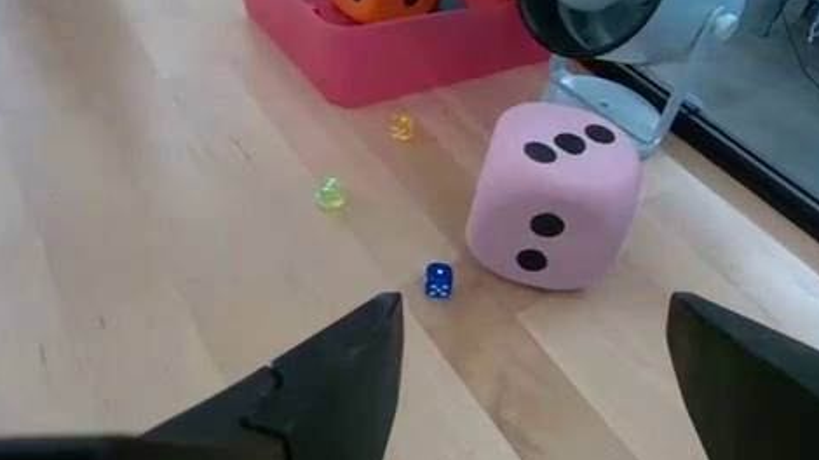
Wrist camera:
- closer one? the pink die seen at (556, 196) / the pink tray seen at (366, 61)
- The pink die.
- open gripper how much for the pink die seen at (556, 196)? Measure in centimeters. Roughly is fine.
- 8 centimeters.
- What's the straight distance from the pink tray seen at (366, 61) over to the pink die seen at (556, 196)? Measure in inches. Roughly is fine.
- 8 inches.
